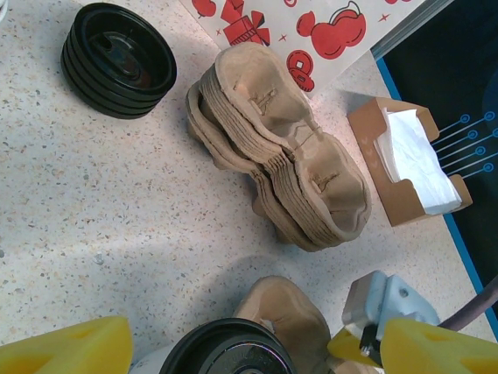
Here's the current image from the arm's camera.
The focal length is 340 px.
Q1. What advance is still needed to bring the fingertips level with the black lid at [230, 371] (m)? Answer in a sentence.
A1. Along the tool axis, the black lid at [230, 371] sits beyond the tool tip by 0.047 m.

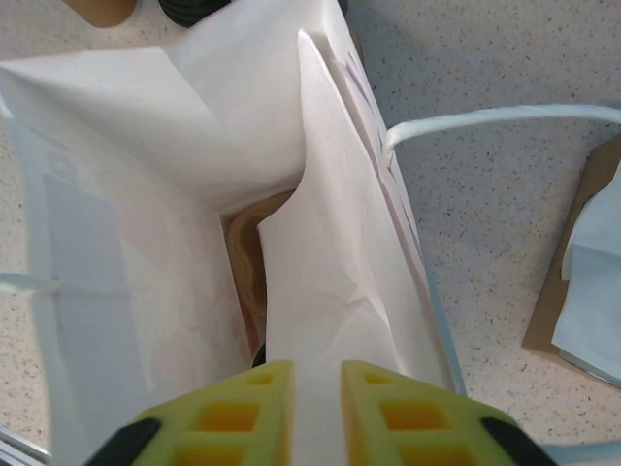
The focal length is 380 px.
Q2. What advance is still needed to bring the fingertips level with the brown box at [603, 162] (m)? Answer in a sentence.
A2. Along the tool axis, the brown box at [603, 162] sits beyond the tool tip by 0.257 m.

